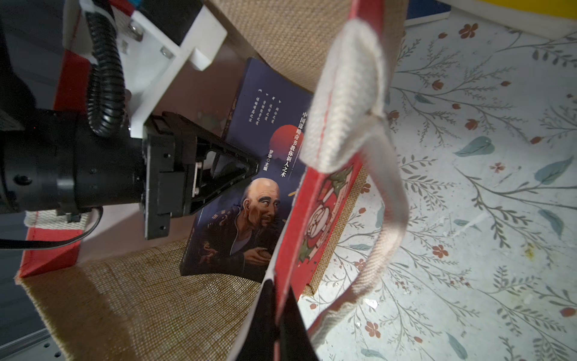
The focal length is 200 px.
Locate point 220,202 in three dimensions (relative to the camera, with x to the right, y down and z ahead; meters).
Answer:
(-0.055, 0.022, 0.186)

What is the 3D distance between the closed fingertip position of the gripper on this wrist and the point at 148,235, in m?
0.10

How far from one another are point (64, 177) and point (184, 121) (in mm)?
73

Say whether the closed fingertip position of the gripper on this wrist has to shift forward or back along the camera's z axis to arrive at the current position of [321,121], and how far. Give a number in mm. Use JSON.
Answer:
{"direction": "back", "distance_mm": 36}

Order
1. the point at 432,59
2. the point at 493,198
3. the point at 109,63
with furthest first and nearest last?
the point at 432,59, the point at 493,198, the point at 109,63

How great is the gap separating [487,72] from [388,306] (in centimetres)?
27.9

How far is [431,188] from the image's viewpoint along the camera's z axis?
0.794ft

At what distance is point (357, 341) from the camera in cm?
26.8

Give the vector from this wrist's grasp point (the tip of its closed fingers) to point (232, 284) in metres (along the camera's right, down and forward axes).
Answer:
(-0.050, 0.054, 0.116)

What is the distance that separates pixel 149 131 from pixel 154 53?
0.04 metres

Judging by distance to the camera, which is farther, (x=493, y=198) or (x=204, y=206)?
(x=493, y=198)

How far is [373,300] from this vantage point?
0.26 m

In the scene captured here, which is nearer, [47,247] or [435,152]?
[47,247]

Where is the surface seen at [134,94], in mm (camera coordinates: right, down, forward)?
(-97, -52, 135)

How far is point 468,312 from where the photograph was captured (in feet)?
0.73

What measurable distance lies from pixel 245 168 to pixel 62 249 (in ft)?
0.51

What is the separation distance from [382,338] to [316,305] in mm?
87

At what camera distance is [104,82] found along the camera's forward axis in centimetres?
10.7

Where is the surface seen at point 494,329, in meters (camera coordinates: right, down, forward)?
(0.226, 0.149, 0.213)

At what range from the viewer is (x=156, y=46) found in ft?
0.41

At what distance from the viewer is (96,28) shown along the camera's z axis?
0.10m

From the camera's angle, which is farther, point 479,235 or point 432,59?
point 432,59

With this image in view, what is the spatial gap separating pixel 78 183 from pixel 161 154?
0.149 ft

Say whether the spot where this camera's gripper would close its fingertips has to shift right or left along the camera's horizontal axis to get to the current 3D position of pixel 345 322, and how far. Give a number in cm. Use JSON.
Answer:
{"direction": "right", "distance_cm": 8.8}

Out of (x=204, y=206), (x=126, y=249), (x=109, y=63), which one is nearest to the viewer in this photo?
(x=109, y=63)

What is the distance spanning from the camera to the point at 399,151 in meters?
0.26

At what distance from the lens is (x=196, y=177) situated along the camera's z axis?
0.511 feet
